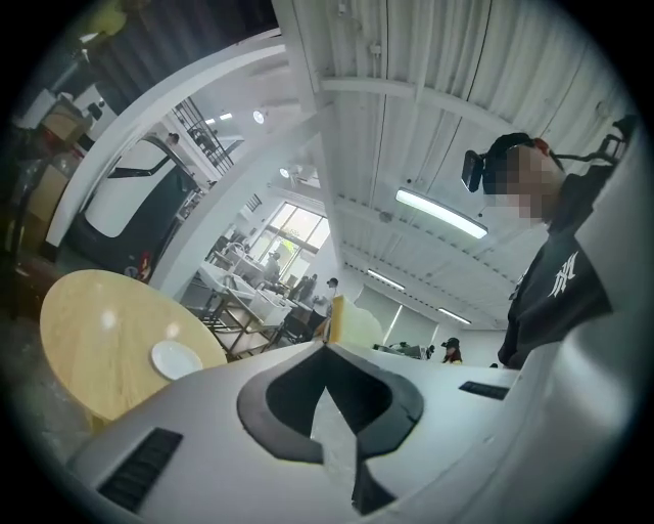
**What is the depth value of pixel x=324, y=179 in m?**
Roughly 2.1 m.

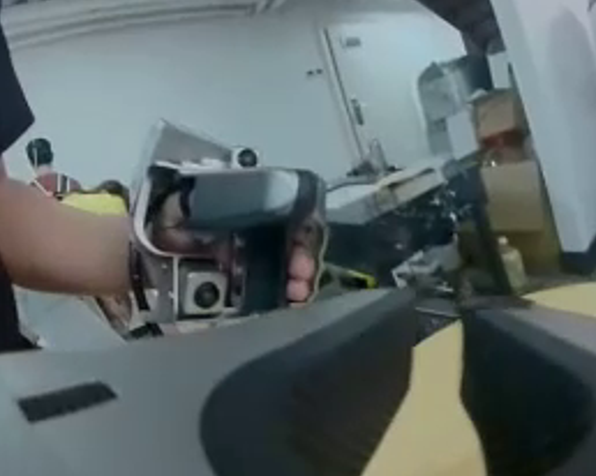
**What is the depth value of pixel x=130, y=24 in m?**
Roughly 2.8 m.

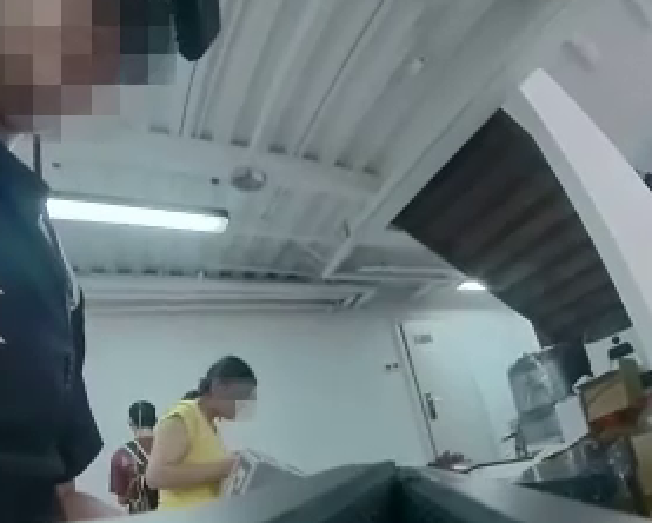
**What is the depth value of pixel x=245, y=210 in m?**
Roughly 2.6 m.

